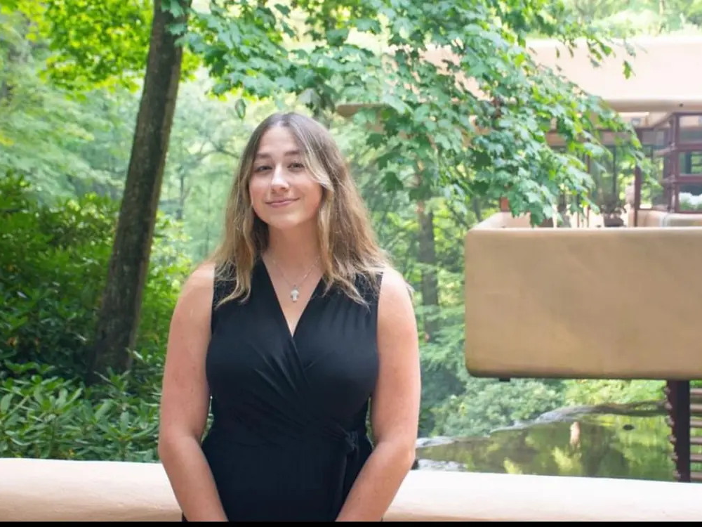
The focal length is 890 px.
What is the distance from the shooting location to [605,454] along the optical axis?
574 inches

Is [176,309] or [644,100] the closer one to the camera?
[176,309]

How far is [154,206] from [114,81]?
4.06 metres

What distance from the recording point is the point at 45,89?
1610 centimetres

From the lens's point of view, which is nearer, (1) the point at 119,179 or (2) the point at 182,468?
(2) the point at 182,468

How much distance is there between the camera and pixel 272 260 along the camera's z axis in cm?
168

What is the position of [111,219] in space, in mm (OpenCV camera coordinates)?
(-1874, -344, 6929)

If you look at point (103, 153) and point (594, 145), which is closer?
point (594, 145)

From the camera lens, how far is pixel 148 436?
158 inches

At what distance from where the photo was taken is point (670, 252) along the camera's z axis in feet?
18.1

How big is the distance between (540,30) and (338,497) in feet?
15.9

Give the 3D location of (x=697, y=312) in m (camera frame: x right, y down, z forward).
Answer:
(2.14, 0.30, 5.50)

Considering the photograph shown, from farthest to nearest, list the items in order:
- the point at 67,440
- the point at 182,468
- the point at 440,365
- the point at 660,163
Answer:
the point at 440,365 → the point at 660,163 → the point at 67,440 → the point at 182,468

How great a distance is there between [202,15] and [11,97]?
42.4ft

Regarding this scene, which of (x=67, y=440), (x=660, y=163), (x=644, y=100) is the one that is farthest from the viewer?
(x=660, y=163)

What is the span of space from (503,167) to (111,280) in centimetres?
245

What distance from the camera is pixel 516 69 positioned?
212 inches

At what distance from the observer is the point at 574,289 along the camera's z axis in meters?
5.67

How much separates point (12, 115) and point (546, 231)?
12307 mm

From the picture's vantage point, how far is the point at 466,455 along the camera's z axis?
48.6ft

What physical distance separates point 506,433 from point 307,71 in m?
13.2

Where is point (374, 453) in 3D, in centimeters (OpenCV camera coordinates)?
(4, 33, 155)

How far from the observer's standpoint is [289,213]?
160 cm
